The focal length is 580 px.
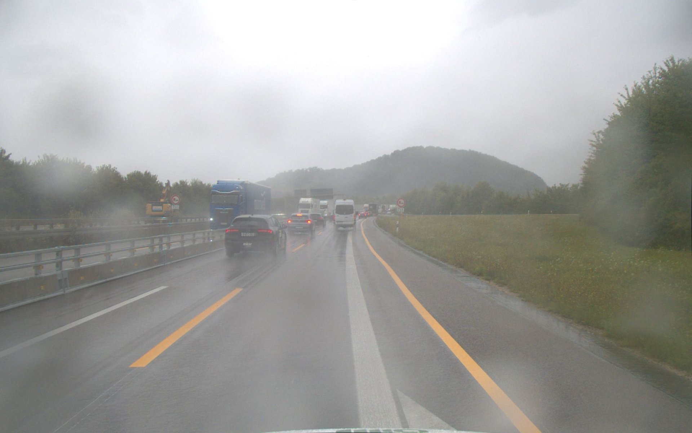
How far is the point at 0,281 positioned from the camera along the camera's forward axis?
28.3 ft

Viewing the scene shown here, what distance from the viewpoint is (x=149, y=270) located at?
15791 millimetres

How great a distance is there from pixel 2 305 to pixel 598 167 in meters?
48.9

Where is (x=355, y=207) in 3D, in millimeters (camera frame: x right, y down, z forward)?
(332, -416, 48173)

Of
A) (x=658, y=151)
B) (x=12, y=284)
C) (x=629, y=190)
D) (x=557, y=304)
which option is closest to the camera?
(x=12, y=284)

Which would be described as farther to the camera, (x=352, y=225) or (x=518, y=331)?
(x=352, y=225)

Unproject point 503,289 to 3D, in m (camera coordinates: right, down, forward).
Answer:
(3.31, 1.60, 12.69)

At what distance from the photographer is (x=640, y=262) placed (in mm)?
19608

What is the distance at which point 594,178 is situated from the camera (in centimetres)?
5100

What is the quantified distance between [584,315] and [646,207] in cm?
2197

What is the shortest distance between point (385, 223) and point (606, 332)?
40213 millimetres

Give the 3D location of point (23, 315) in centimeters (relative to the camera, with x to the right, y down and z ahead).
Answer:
(-537, 161, 954)

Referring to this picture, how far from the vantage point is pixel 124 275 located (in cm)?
1379

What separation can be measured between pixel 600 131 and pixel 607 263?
142 feet

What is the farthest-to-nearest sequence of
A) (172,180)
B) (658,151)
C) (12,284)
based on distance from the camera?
(172,180), (658,151), (12,284)

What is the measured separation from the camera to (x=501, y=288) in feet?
43.4

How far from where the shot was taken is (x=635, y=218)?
2943 centimetres

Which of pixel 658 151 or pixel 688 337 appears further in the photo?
pixel 658 151

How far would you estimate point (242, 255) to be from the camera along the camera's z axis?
18.8 m

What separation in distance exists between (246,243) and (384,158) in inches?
1171

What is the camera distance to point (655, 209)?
91.8 feet

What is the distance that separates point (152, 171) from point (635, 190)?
3501 cm

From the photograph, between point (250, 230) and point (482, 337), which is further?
point (250, 230)
